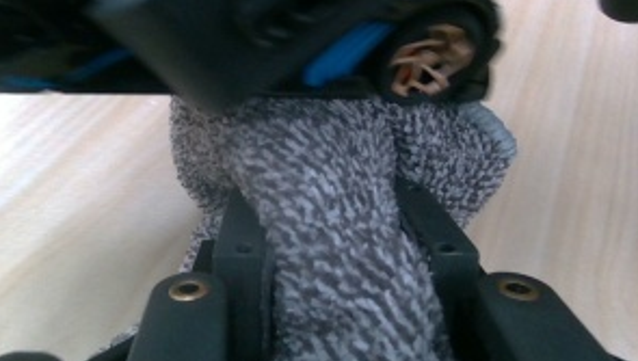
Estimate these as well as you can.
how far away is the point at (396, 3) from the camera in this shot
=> Its depth is about 7.8 centimeters.
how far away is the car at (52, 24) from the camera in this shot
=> Its depth is about 6.5 centimeters.
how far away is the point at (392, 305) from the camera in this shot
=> Its depth is about 6.2 centimeters.
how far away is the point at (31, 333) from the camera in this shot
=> Its depth is about 13.9 centimeters.
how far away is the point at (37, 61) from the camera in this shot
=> Its depth is about 6.6 centimeters.
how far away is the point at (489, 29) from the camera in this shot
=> Its depth is about 8.9 centimeters.
